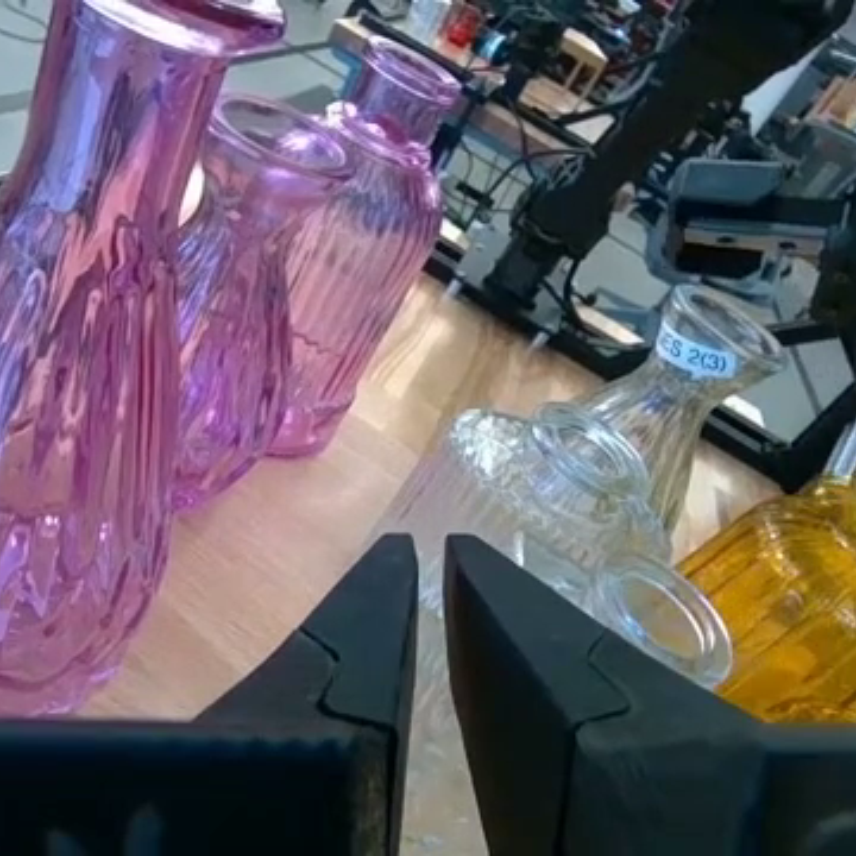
The move that takes the tool tip to the pink vases at pixel [53, 407], in its own frame, is 62 millimeters to the left, 16 millimeters up and 24 millimeters forward.
